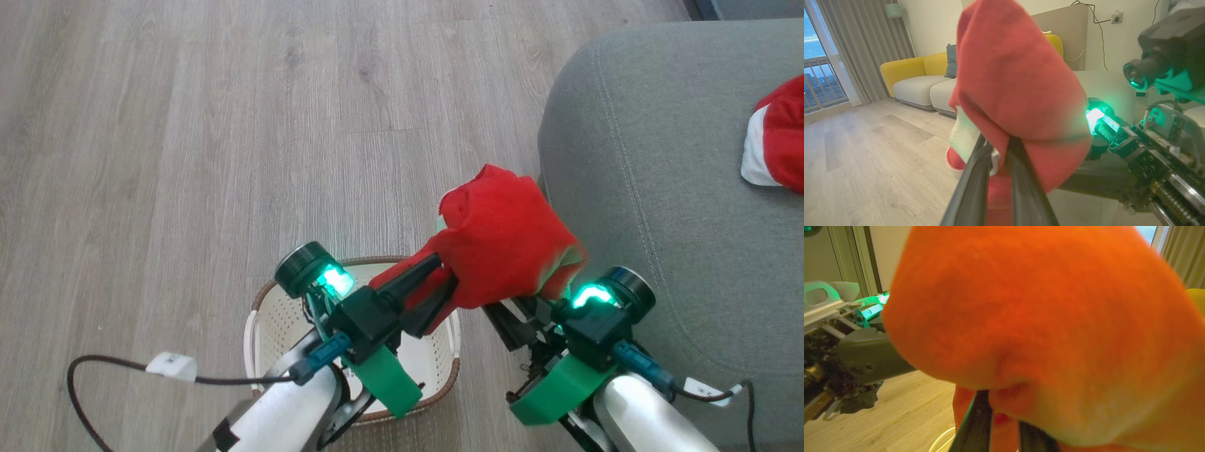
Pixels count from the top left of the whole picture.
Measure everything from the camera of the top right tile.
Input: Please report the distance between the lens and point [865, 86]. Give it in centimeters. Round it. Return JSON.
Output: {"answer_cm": 287}
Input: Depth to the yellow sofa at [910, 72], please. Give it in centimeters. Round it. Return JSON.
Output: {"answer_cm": 259}
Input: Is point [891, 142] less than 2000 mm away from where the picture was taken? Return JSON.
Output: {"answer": true}
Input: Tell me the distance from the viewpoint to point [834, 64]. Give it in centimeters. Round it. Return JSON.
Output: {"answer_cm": 255}
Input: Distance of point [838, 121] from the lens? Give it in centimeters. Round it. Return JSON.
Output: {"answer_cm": 207}
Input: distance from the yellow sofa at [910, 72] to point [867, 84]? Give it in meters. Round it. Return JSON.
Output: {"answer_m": 1.09}
